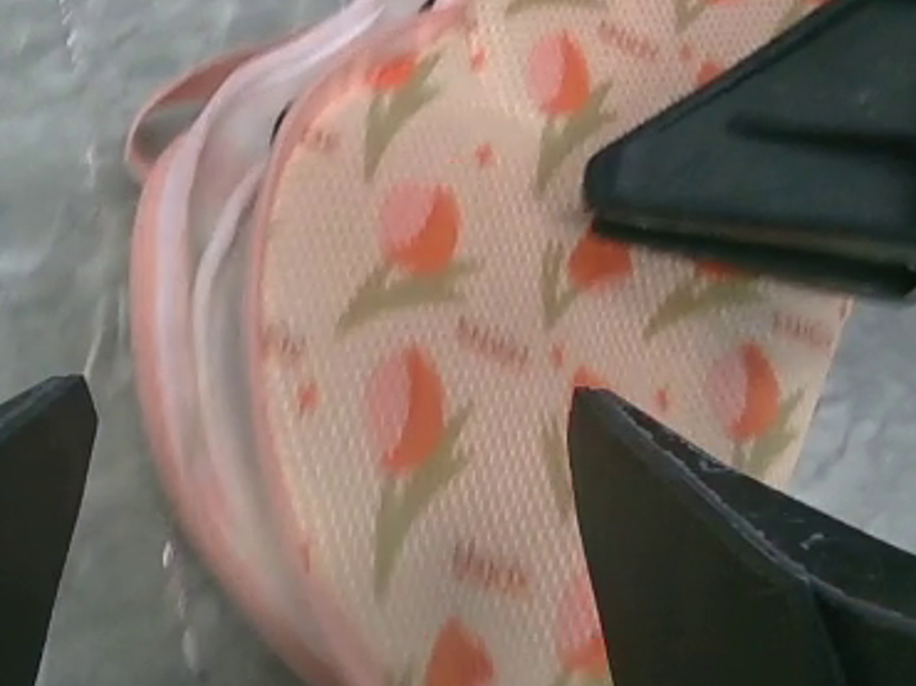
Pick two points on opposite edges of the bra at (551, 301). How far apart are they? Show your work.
Real size: about 20.3 cm
Opposite edges: (138, 122), (810, 414)
Size in the image = sqrt((810 - 138)^2 + (414 - 122)^2) = 733 px
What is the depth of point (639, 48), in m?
0.29
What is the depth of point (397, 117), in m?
0.24
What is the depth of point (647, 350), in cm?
26.4
